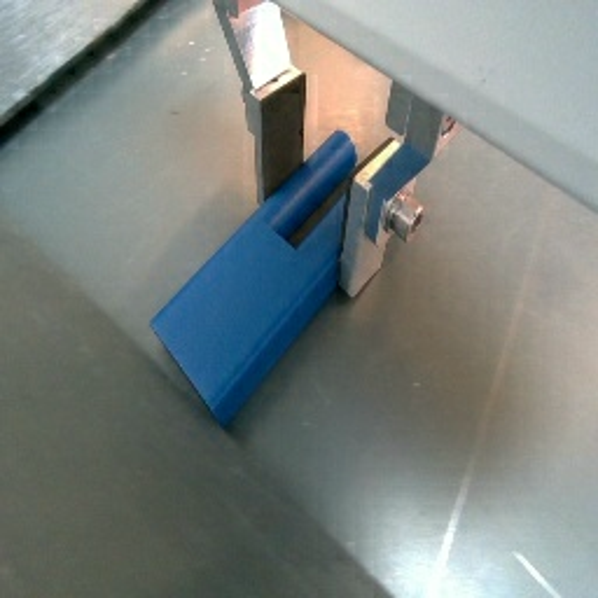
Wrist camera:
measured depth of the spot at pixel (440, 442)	0.116 meters
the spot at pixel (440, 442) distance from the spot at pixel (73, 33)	0.251 meters
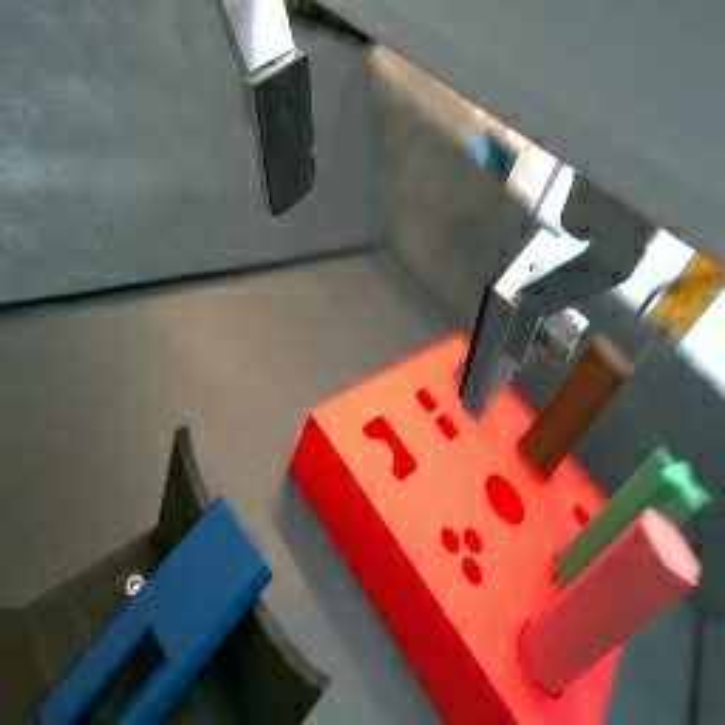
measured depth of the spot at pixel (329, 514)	0.320 meters
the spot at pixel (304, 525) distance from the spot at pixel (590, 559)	0.200 meters
